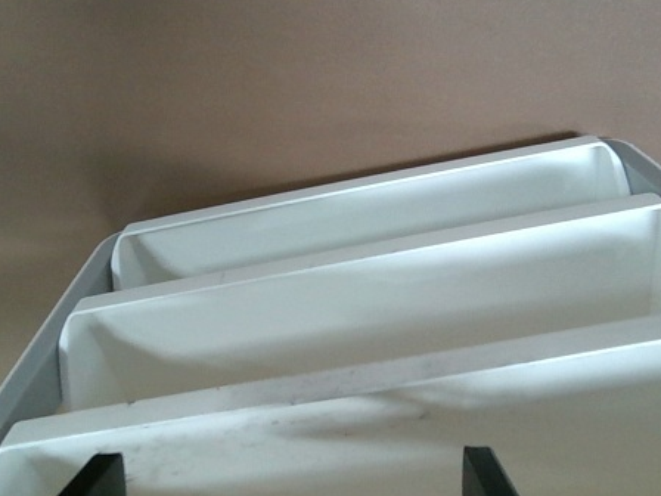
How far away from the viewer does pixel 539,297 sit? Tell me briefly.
Estimated at 23.9 centimeters.
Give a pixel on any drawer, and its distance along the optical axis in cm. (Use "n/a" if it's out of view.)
388,439, 18.2 centimeters
